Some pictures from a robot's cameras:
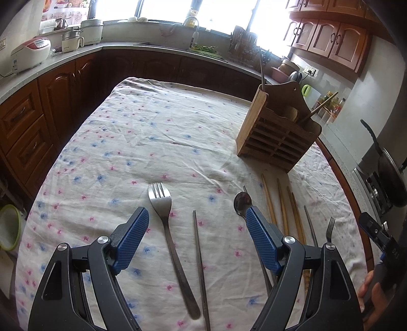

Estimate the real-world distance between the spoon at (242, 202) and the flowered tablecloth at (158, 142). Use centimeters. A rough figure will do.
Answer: 18 cm.
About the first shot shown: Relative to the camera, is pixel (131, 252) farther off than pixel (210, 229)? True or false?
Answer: False.
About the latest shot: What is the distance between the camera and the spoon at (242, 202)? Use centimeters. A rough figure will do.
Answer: 22 cm.
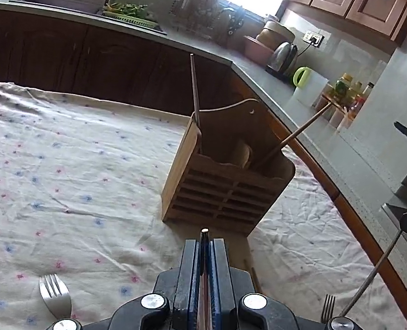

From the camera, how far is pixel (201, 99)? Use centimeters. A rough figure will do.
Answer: 145 cm.
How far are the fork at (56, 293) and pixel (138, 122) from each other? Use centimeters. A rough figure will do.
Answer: 41 cm.
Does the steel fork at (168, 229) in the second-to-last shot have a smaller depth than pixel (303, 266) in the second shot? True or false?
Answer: True.
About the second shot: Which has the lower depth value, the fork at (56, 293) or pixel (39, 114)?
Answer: The fork at (56, 293).
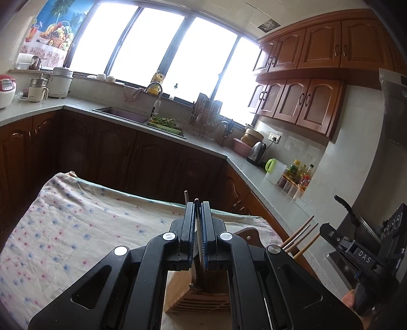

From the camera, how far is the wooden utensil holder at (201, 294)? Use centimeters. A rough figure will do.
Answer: 14 cm.
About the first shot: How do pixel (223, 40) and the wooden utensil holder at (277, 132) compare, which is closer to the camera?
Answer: The wooden utensil holder at (277, 132).
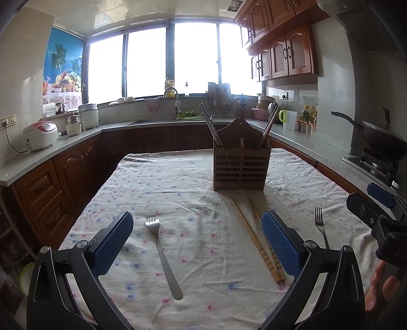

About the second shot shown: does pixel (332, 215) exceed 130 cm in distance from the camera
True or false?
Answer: False.
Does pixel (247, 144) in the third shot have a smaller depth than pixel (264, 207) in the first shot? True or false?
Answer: False.
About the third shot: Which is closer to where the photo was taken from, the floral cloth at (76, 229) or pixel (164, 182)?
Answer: The floral cloth at (76, 229).
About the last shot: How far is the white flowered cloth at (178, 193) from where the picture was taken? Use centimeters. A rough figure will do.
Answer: 40 cm.
